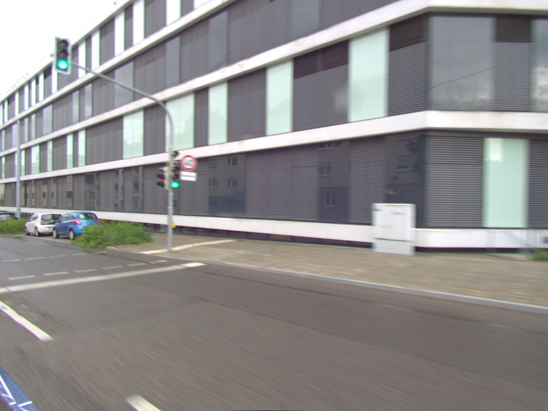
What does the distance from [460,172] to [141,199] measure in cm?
1861

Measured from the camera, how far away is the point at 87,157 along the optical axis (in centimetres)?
2786

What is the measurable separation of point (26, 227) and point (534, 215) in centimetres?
2750

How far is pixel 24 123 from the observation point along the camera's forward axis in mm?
39850

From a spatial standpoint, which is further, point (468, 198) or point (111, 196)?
point (111, 196)

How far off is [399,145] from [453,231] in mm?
3118

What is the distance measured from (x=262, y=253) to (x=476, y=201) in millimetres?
7037

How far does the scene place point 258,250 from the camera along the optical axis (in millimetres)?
12264

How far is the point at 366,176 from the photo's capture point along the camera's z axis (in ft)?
39.7

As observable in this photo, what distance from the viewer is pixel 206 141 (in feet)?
58.9

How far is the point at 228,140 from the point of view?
16.8m

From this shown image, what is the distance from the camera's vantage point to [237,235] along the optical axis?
16559 millimetres

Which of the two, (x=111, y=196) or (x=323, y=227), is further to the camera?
(x=111, y=196)

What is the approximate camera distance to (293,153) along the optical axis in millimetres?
14168

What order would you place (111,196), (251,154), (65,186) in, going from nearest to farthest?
1. (251,154)
2. (111,196)
3. (65,186)

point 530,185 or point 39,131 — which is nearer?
point 530,185

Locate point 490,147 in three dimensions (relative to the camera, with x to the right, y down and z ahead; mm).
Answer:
(6904, -1795, 11021)

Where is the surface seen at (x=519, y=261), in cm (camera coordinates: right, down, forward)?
(675, 149, 953)

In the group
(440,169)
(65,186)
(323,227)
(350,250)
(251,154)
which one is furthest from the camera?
(65,186)

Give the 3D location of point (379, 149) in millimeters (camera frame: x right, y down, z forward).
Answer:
(3620, -1879, 11799)

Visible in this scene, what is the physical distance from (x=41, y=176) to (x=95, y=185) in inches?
470

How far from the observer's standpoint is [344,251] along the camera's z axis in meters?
11.6

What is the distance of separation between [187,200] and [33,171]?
2867cm
